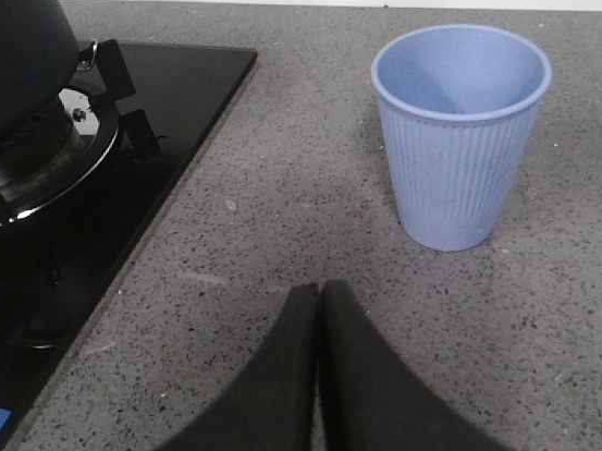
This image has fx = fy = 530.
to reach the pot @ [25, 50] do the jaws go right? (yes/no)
No
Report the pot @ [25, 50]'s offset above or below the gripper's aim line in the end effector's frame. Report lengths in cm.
Up by 3 cm
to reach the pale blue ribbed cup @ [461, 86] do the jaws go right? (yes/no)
Yes
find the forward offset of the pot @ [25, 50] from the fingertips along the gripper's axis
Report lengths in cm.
Approximately 22 cm
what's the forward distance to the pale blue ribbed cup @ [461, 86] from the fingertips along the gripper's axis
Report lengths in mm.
Approximately 189 mm
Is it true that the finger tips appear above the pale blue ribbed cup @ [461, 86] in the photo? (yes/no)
No
